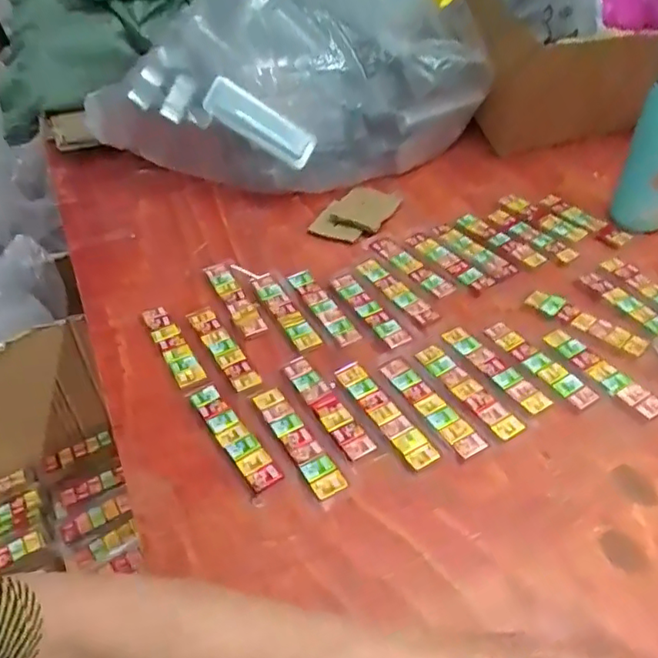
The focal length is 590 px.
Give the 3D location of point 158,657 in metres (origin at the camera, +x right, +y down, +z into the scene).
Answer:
(-0.087, 0.168, 0.298)

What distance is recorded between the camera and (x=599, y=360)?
0.545 m

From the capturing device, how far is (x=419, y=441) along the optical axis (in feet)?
1.595

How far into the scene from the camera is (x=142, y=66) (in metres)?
0.757

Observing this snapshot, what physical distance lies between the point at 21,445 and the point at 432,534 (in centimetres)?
58.4

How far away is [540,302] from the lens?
608 mm

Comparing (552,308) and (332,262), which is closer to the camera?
(552,308)

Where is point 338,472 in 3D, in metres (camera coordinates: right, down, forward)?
(0.007, 0.113, 0.461)

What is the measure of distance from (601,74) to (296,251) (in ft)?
1.516

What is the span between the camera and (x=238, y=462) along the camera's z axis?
1.543 ft

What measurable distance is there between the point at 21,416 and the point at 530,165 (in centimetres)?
75.1

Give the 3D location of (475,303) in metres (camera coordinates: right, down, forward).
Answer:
(0.153, -0.026, 0.615)

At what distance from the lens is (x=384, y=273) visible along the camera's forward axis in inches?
25.57

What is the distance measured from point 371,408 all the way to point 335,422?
0.116ft

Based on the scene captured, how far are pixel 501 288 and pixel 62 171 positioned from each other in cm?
68.7

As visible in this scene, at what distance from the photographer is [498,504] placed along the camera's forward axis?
1.461ft

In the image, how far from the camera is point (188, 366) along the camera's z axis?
549 millimetres

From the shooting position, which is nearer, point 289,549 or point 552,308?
point 289,549

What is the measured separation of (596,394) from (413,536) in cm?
21.9

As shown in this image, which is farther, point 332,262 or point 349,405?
point 332,262

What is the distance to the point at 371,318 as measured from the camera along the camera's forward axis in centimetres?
59.7

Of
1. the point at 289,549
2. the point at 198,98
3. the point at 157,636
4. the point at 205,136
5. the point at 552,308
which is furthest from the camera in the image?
the point at 205,136

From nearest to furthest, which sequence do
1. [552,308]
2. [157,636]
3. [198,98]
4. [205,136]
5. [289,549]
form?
[157,636] → [289,549] → [552,308] → [198,98] → [205,136]
